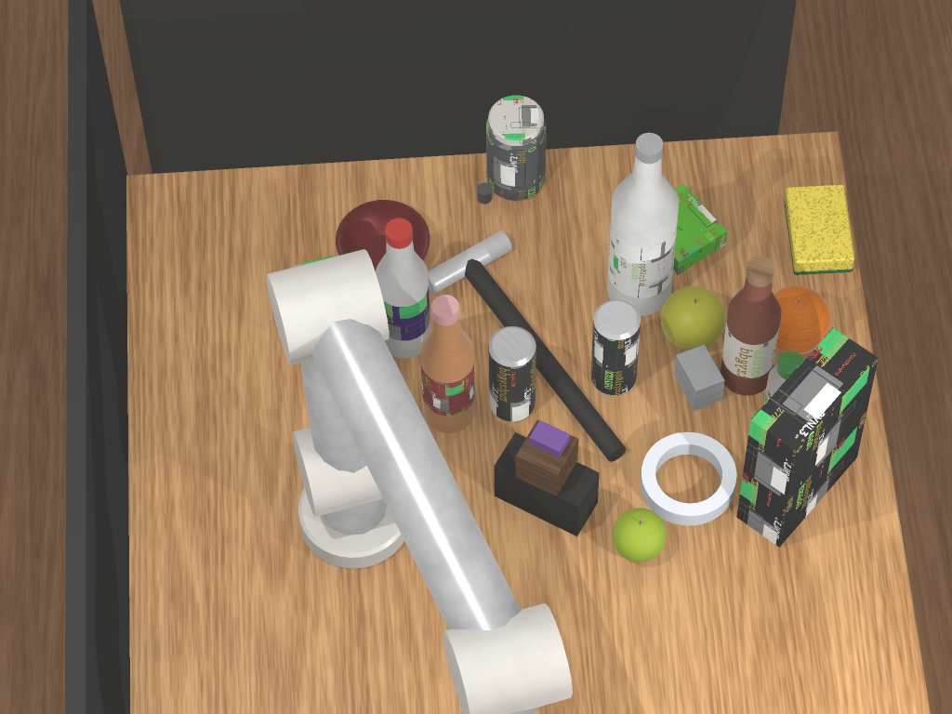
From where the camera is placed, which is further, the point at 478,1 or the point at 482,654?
the point at 478,1

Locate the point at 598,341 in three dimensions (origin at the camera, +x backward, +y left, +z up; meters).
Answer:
(-3.292, -0.138, 0.017)

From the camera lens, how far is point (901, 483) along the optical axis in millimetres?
4391

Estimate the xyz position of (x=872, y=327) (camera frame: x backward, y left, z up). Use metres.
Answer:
(-4.531, -0.617, 0.046)

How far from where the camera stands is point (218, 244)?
137.57 inches

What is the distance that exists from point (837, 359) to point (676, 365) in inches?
10.99

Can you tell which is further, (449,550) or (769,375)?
(769,375)

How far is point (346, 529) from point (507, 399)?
9.52 inches

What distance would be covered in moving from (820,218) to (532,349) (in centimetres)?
43.5

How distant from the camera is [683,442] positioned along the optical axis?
10.901 feet

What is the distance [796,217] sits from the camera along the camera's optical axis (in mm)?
3470

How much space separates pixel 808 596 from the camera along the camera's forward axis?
10.658ft

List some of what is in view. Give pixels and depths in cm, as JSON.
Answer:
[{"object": "bottle", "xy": [643, 231], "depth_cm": 328.0}, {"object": "hammer", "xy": [513, 317], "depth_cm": 340.8}]

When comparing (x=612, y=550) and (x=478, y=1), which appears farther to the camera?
(x=478, y=1)

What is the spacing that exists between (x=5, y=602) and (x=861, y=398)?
5.297 ft

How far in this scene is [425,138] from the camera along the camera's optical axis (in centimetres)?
414.6

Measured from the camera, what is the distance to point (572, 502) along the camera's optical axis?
322.9 cm

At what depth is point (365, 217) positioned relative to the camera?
3.48 meters
